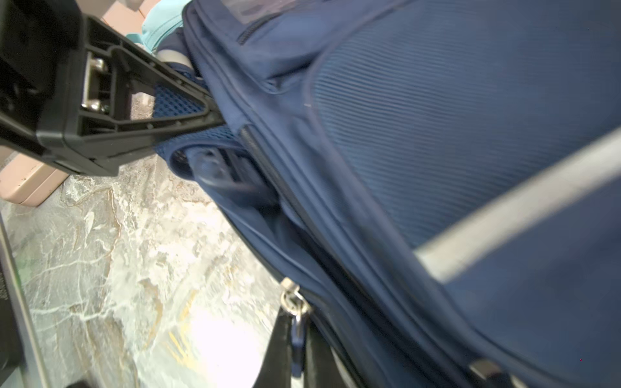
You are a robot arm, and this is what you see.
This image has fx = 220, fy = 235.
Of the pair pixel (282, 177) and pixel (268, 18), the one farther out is pixel (268, 18).
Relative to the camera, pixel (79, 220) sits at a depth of 256mm.
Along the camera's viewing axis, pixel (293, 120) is 102mm out.
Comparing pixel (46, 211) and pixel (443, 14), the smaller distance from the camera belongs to pixel (443, 14).
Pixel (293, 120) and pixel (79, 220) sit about 303mm from each other.
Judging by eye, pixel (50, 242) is 253mm from the camera.
